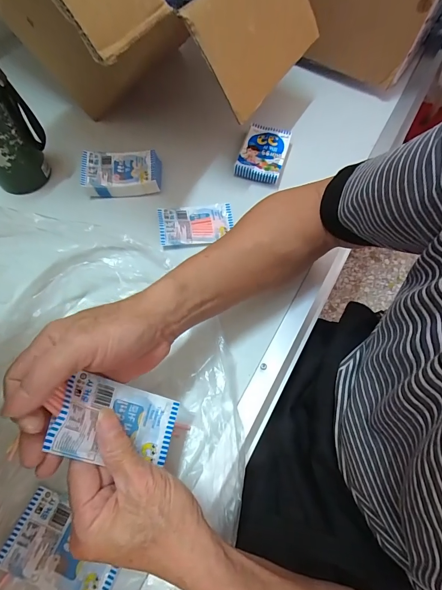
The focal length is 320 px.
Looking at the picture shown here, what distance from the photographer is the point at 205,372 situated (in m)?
0.342

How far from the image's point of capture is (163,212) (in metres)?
0.453

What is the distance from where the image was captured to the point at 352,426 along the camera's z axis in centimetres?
32.3

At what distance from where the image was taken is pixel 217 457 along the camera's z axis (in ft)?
1.066

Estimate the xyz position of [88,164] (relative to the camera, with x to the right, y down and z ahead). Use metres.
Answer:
(-0.194, -0.189, 0.475)

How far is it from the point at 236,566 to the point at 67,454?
14.8 centimetres

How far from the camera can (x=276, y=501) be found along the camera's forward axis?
38.3 centimetres

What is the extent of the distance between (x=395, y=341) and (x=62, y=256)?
0.385 m

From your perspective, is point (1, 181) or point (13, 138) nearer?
point (13, 138)

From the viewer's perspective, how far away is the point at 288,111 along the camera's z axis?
608 mm

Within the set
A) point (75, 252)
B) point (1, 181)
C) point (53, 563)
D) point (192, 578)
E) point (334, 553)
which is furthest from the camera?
point (1, 181)

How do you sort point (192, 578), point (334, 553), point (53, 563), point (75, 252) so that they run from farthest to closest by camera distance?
point (75, 252) → point (334, 553) → point (53, 563) → point (192, 578)

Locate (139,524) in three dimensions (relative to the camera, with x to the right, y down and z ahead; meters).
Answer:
(-0.056, 0.156, 0.211)

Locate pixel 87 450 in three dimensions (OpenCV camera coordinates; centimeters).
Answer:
(-10.2, 11.9, 23.9)

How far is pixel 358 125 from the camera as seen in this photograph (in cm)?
69.1

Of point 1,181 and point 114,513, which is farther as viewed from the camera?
point 1,181

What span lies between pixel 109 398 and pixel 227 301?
13.4 cm

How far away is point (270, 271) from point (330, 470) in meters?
0.247

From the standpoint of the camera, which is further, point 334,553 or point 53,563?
point 334,553

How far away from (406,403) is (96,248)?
0.385 m

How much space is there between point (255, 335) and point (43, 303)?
0.857ft

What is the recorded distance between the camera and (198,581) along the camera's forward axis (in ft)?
0.691

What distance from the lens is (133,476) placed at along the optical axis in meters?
0.226
